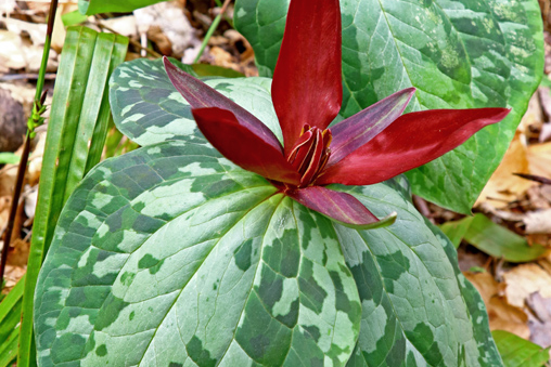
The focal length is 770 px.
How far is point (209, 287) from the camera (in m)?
0.19
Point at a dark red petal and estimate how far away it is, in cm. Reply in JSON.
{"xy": [309, 53], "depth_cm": 19.8}
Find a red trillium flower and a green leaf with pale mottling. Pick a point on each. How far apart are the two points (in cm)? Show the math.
Red trillium flower: at (318, 107), depth ≈ 20.4 cm
Green leaf with pale mottling: at (419, 33), depth ≈ 24.4 cm
Offset in the image plane ≈ 3.9 cm
Depth offset = 24.4 − 20.4 = 4.0 cm
Distance = √(offset in the image plane² + depth offset²) = √(3.9² + 4.0²) = 5.6 cm
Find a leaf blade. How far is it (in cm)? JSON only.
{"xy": [415, 330], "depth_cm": 20.9}
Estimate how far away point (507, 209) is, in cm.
36.4
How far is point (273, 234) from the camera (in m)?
0.20
